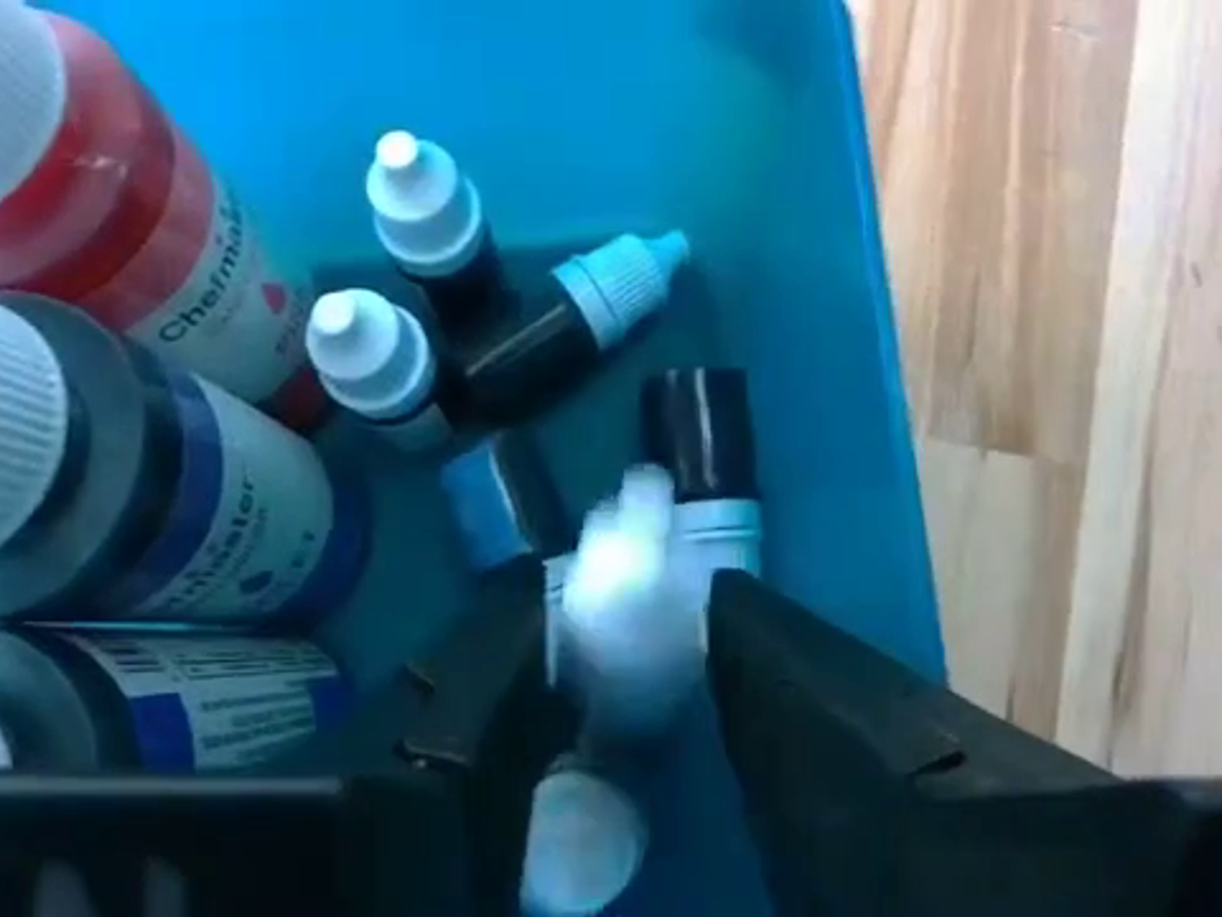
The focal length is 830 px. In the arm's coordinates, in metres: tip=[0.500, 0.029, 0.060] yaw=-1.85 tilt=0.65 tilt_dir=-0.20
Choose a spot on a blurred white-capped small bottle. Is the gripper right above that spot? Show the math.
Blurred white-capped small bottle: pixel (625, 584)
Spot straight below the gripper: (645, 610)
Offset right in the image ≈ -0.002 m
Offset up in the image ≈ 0.004 m
Image right, in the arm's axes = (cos(yaw), sin(yaw)) = (cos(-1.85), sin(-1.85)) = (-0.276, -0.961)
Image up, in the arm's axes = (-sin(yaw), cos(yaw)) = (0.961, -0.276)
Move = offset right × image right + offset up × image up = -0.002 × (-0.276, -0.961) + 0.004 × (0.961, -0.276) = (0.004, 0.001) m
Target = tip + move = (0.500, 0.029) + (0.004, 0.001) = (0.504, 0.030) m
Length of the move = √(0.004² + 0.001²) = 0.004 m
Lined up (within 0.02 m)? 0.004 < 0.02, so yes
